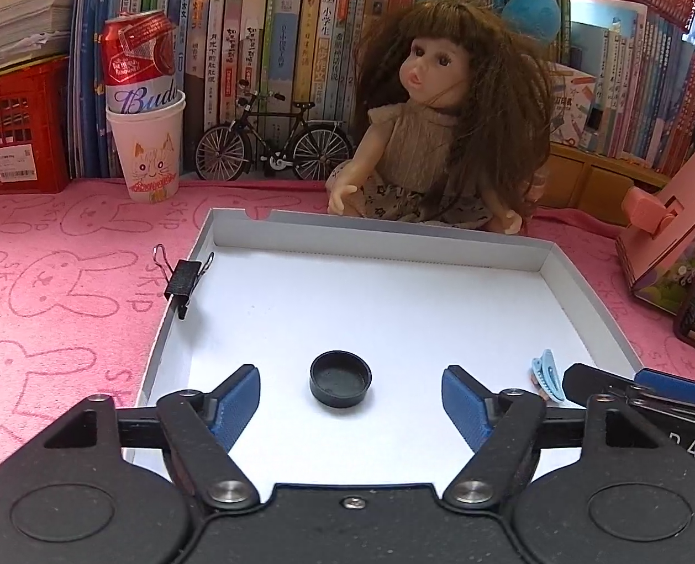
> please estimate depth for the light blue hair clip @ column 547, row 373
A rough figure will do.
About 24 centimetres.
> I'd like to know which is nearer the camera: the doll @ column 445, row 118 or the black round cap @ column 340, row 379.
Closer: the black round cap
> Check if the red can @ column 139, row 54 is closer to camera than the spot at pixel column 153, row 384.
No.
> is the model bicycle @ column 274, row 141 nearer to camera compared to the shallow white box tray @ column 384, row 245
No.
